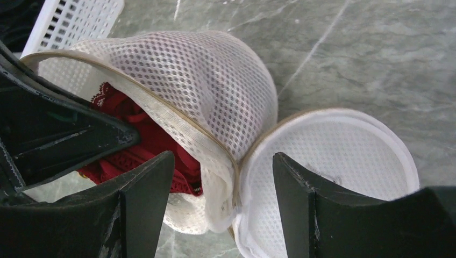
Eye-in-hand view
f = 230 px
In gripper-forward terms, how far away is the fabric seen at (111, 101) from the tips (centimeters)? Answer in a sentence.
Projected onto the approach axis, the distance from the fingertips to the fabric seen at (111, 101) comes to 4.5 cm.
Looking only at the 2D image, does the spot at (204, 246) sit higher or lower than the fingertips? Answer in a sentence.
In the 2D image, the spot at (204, 246) appears lower than the fingertips.
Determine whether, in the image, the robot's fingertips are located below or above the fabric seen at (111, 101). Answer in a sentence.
In the image, the robot's fingertips are below the fabric seen at (111, 101).
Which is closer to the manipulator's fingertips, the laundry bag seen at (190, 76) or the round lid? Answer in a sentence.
Checking the laundry bag seen at (190, 76) against the round lid, the one nearer my gripper is the laundry bag.
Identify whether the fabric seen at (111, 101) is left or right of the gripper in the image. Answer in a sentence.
To reach the fabric seen at (111, 101), the hand has to go left.
